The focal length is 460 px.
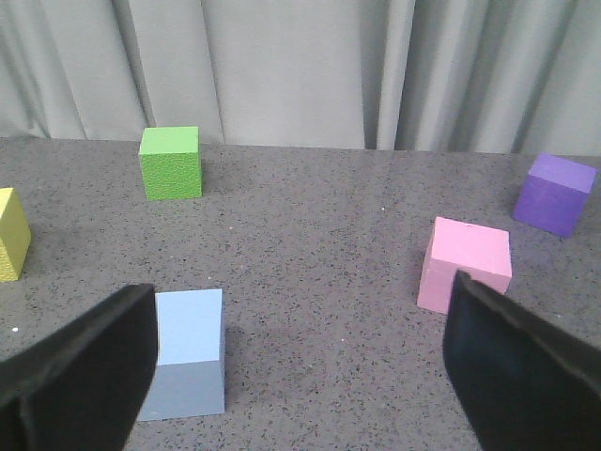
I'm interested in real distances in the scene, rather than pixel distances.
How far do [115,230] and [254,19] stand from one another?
0.29m

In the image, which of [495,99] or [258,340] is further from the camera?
[495,99]

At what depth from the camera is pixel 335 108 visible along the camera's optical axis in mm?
611

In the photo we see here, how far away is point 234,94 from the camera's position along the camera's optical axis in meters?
0.61

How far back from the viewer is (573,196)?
47.2 cm

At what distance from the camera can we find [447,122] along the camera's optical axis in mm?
655

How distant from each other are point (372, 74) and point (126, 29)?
30.9 centimetres

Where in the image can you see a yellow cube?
(11, 232)

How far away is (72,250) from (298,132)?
1.043ft

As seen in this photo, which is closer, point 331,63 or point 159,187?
point 159,187

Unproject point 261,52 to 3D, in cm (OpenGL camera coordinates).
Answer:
(-5.0, 19.1, -57.8)

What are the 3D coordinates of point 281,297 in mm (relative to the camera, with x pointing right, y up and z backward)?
(-18, -83, -413)

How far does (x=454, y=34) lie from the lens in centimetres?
57.0

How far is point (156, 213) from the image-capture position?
50.5 cm

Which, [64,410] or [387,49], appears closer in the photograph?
[64,410]

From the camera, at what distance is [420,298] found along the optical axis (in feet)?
1.33

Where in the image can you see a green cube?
[171, 162]

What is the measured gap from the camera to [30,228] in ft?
1.56

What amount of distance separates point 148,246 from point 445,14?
440mm
